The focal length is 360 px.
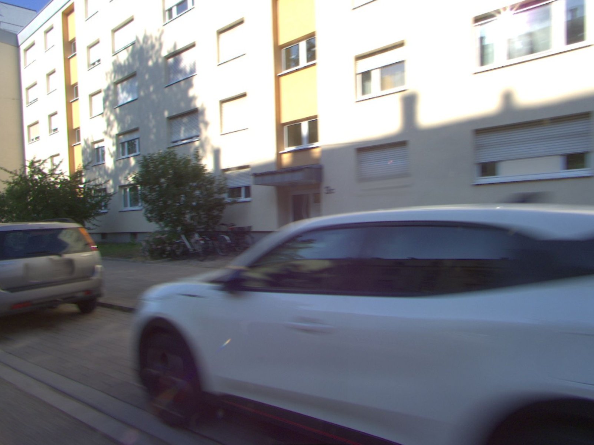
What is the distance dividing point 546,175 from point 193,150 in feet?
44.5

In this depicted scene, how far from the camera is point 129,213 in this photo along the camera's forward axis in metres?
20.3

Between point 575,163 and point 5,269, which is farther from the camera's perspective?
point 575,163

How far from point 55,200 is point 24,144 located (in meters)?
16.5

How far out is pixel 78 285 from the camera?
5.73m

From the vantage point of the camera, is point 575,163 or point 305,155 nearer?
point 575,163

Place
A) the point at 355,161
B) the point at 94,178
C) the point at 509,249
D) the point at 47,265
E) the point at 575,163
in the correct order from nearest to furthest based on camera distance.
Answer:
the point at 509,249
the point at 47,265
the point at 575,163
the point at 355,161
the point at 94,178

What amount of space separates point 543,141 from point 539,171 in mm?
800

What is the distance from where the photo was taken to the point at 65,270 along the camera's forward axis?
5658 mm

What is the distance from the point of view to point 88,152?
76.5 ft

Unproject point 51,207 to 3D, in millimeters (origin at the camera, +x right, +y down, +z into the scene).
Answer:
(-11704, -676, 18064)

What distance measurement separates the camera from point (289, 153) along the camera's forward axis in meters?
13.6

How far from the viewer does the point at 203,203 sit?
16.2m

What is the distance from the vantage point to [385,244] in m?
1.98

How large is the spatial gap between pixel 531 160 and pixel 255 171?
9.16 m

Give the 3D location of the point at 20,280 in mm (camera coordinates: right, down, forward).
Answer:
(-3841, 776, 5268)

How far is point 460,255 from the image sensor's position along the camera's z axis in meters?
1.65

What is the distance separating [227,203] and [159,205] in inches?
105

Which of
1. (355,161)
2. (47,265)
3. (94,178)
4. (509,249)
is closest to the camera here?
(509,249)

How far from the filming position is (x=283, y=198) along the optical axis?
13.8 metres

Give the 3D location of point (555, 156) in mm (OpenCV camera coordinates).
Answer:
(6075, -1493, 8297)

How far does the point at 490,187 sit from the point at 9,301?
9815 millimetres
